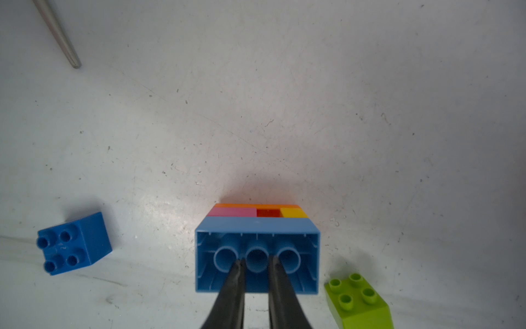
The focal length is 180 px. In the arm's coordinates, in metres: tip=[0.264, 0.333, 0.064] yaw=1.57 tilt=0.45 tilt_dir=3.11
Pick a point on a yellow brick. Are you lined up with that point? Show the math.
Yellow brick: at (293, 212)
Spot straight below the gripper: (257, 268)
Offset right in the image ≈ 0.025 m
Offset up in the image ≈ 0.020 m
Image right, in the arm's axes = (cos(yaw), sin(yaw)) = (cos(1.57), sin(1.57)) = (0.001, 1.000)
Image up, in the arm's axes = (-sin(yaw), cos(yaw)) = (-1.000, 0.001)
Move = offset right * image right + offset up * image up = 0.025 * (0.001, 1.000) + 0.020 * (-1.000, 0.001) = (-0.020, 0.025) m
New position = tip + move = (0.264, 0.333) + (-0.020, 0.025) = (0.244, 0.358) m
Length of the move = sqrt((-0.020)^2 + 0.025^2) = 0.032 m
Lined up (within 0.02 m)? 0.032 >= 0.02, so no
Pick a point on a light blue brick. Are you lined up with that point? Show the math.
Light blue brick: at (257, 225)
Spot straight below the gripper: (257, 268)
Offset right in the image ≈ 0.000 m
Offset up in the image ≈ 0.019 m
Image right, in the arm's axes = (cos(yaw), sin(yaw)) = (cos(1.57), sin(1.57)) = (0.001, 1.000)
Image up, in the arm's axes = (-sin(yaw), cos(yaw)) = (-1.000, 0.001)
Move = offset right * image right + offset up * image up = 0.000 * (0.001, 1.000) + 0.019 * (-1.000, 0.001) = (-0.019, 0.000) m
New position = tip + move = (0.264, 0.333) + (-0.019, 0.000) = (0.245, 0.333) m
Length of the move = sqrt((-0.019)^2 + 0.000^2) = 0.019 m
Lined up (within 0.02 m)? 0.019 < 0.02, so yes
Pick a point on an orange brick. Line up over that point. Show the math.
Orange brick: at (256, 206)
Spot straight below the gripper: (257, 268)
Offset right in the image ≈ 0.000 m
Offset up in the image ≈ 0.021 m
Image right, in the arm's axes = (cos(yaw), sin(yaw)) = (cos(1.57), sin(1.57)) = (0.001, 1.000)
Image up, in the arm's axes = (-sin(yaw), cos(yaw)) = (-1.000, 0.001)
Move = offset right * image right + offset up * image up = 0.000 * (0.001, 1.000) + 0.021 * (-1.000, 0.001) = (-0.021, 0.000) m
New position = tip + move = (0.264, 0.333) + (-0.021, 0.000) = (0.243, 0.333) m
Length of the move = sqrt((-0.021)^2 + 0.000^2) = 0.021 m
Lined up before moving (within 0.02 m)? 0.021 >= 0.02, so no
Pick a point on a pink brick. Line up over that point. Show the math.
Pink brick: at (231, 212)
Spot straight below the gripper: (257, 268)
Offset right in the image ≈ -0.017 m
Offset up in the image ≈ 0.021 m
Image right, in the arm's axes = (cos(yaw), sin(yaw)) = (cos(1.57), sin(1.57)) = (0.001, 1.000)
Image up, in the arm's axes = (-sin(yaw), cos(yaw)) = (-1.000, 0.001)
Move = offset right * image right + offset up * image up = -0.017 * (0.001, 1.000) + 0.021 * (-1.000, 0.001) = (-0.021, -0.017) m
New position = tip + move = (0.264, 0.333) + (-0.021, -0.017) = (0.243, 0.316) m
Length of the move = sqrt((-0.021)^2 + (-0.017)^2) = 0.027 m
Lined up before moving (within 0.02 m)? 0.027 >= 0.02, so no
